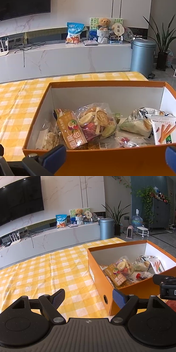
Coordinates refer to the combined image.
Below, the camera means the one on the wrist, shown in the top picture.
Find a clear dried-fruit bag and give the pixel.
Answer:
(95,125)

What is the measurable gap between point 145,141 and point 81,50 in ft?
4.731

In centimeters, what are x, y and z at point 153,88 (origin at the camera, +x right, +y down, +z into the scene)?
(16.5, 0.0, 38.7)

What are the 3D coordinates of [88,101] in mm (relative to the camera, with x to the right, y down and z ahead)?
(2, 33, 401)

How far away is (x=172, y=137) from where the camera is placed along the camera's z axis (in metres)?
0.287

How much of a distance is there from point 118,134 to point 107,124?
0.079m

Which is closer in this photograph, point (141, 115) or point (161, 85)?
point (141, 115)

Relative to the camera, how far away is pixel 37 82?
2.165 feet

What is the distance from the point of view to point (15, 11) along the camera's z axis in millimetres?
1510

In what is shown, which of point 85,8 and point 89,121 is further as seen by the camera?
point 85,8

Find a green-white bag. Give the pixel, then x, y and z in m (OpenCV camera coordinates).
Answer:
(136, 122), at (0.109, 0.079, 0.347)

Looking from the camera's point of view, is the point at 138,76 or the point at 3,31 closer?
the point at 138,76

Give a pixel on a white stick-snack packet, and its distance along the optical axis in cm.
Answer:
(165,130), 29.6 cm

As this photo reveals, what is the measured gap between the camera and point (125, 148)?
0.626 feet

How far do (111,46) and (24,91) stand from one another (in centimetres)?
127.5

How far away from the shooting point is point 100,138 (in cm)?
31.6

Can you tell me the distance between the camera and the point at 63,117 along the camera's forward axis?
1.030 ft

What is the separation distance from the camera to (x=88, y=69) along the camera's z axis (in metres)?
1.768

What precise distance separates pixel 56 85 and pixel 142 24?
1.817 meters

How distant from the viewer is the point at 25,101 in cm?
53.2
